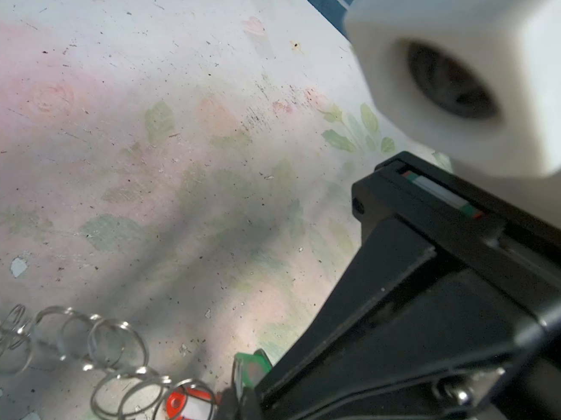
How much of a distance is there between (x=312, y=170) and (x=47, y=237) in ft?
0.872

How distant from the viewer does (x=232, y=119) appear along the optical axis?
0.320 meters

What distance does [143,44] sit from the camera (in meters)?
0.304

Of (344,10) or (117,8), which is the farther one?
(344,10)

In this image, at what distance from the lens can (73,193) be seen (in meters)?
0.207

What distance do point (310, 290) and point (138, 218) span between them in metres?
0.169

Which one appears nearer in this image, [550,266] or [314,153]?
[550,266]

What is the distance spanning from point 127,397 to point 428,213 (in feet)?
0.657

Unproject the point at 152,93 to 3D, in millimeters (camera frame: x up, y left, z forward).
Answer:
(110, 132, 283)

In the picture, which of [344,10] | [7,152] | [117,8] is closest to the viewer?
[7,152]

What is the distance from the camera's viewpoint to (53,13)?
266mm

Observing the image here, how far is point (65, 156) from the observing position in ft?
0.706

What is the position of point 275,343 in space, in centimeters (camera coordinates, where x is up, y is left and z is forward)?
(-10.6, 0.6, 23.8)

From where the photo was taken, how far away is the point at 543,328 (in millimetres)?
75

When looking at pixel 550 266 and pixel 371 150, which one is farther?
pixel 371 150

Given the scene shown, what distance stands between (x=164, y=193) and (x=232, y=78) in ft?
0.568

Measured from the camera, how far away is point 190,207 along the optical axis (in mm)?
251

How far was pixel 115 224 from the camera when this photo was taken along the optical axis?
0.213m

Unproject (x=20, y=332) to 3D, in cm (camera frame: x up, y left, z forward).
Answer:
(-7.3, 16.7, 15.5)

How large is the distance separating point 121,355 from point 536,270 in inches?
8.43

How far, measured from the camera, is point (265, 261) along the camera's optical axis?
10.45 inches

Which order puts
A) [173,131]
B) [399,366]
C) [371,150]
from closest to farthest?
[399,366]
[173,131]
[371,150]

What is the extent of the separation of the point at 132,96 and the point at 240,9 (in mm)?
226
